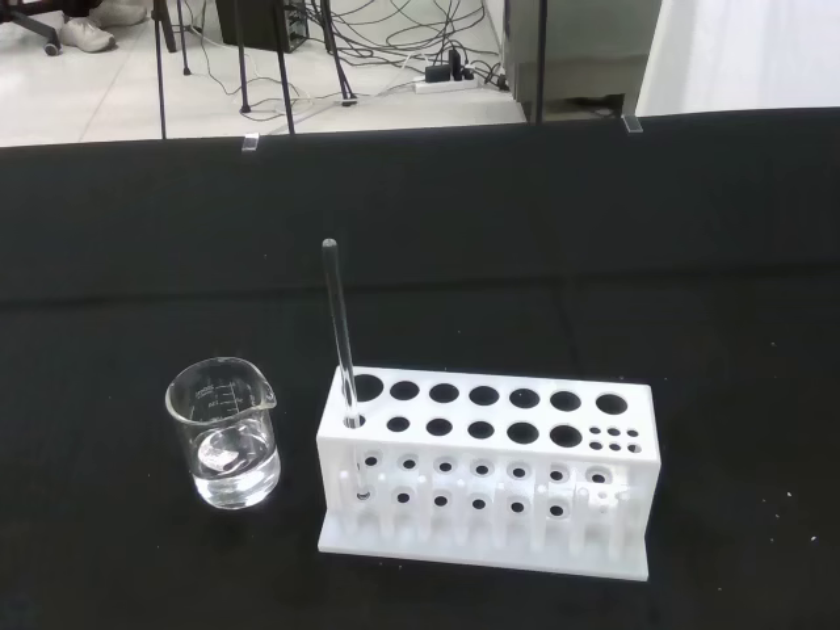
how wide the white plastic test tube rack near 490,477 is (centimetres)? Around 13.2cm, I'd say.
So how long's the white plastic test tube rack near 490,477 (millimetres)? It's 225mm long.
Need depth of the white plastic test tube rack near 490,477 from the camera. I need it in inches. Approximately 21.3in.
